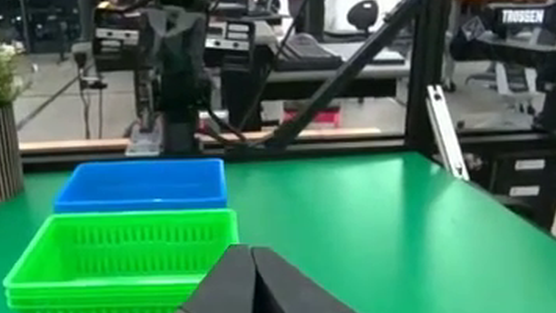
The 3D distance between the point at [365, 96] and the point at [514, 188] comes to 410 mm.
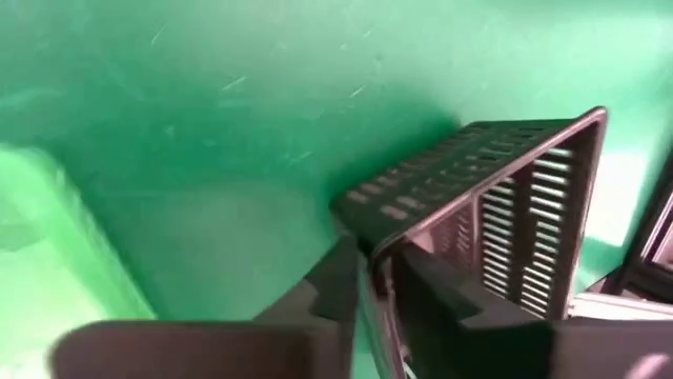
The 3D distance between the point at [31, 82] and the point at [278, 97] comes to 62 mm.
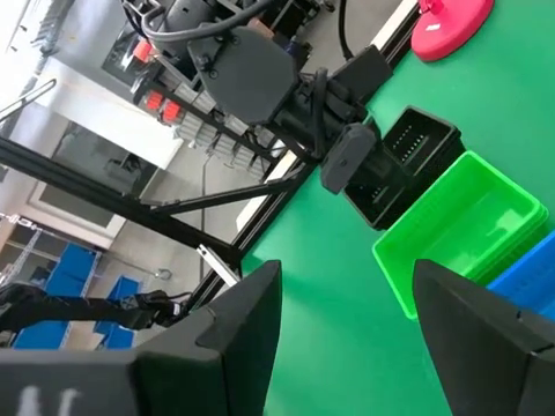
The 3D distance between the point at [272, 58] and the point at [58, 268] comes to 3856 mm.
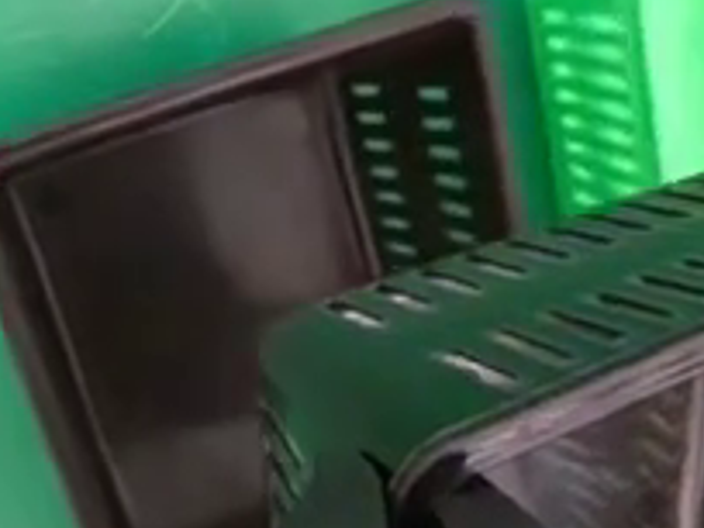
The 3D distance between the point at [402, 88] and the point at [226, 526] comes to 122 mm.
